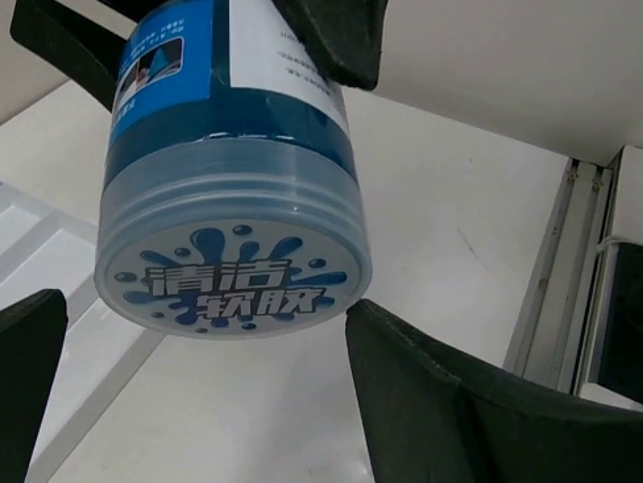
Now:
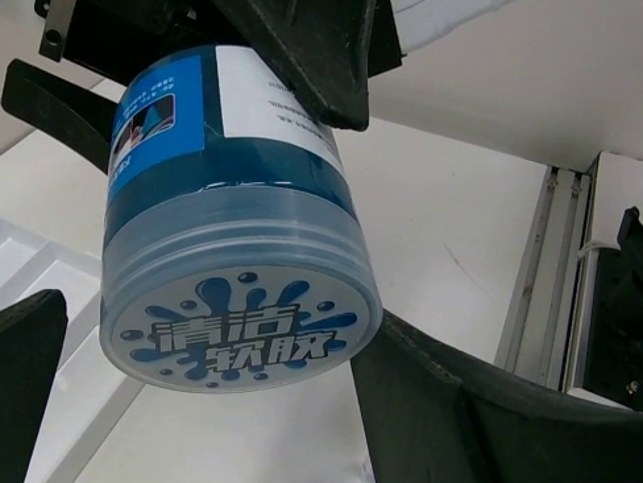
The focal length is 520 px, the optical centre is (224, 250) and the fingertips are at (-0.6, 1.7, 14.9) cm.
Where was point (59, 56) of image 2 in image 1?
out of view
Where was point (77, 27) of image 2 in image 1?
out of view
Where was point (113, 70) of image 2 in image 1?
[126, 5]
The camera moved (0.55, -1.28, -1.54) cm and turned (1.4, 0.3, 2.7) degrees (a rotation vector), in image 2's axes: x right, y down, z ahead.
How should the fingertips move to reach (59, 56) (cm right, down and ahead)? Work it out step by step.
Same point in image 1: out of view, so can't triangulate
Estimated depth ≈ 19.0 cm
Right of the camera = (x − centre x) × depth / focal length = (59 − 224) × 19.0 / 520 = -6.0 cm
Down from the camera = (y − centre y) × depth / focal length = (56 − 250) × 19.0 / 520 = -7.1 cm
From the fingertips = (right, down, depth) − fingertips = (-6.0, -7.1, 19.0) − (-0.6, 1.7, 14.9) = (-5.4, -8.8, 4.1) cm
Between the fingers? no
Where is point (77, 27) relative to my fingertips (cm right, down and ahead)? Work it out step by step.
Same point in image 1: out of view, so can't triangulate
Estimated depth ≈ 18.4 cm
Right of the camera = (x − centre x) × depth / focal length = (77 − 224) × 18.4 / 520 = -5.2 cm
Down from the camera = (y − centre y) × depth / focal length = (27 − 250) × 18.4 / 520 = -7.9 cm
From the fingertips = (right, down, depth) − fingertips = (-5.2, -7.9, 18.4) − (-0.6, 1.7, 14.9) = (-4.6, -9.6, 3.5) cm
Between the fingers? no
